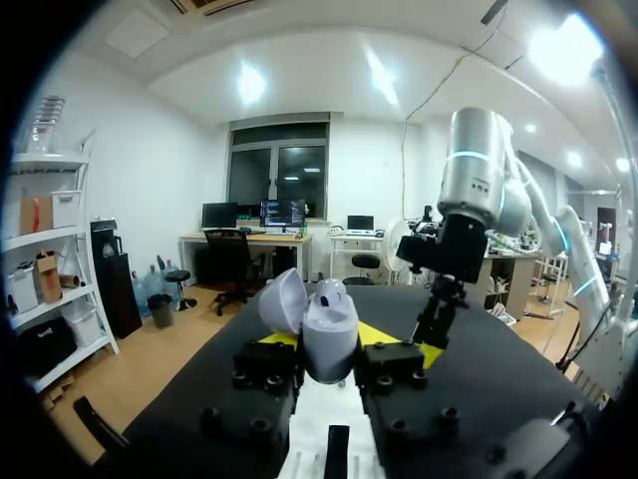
The earbud case @ (329, 327) lies at roughly 8 centimetres from the camera.
Measured in 3D, the distance from the spot at pixel (421, 154) to the earbud case @ (329, 327) is 321 centimetres.
From the viewpoint of this photo, the spot at pixel (421, 154) is 266 centimetres away.
Along the camera's viewing axis, the spot at pixel (331, 75) is 172 centimetres out.
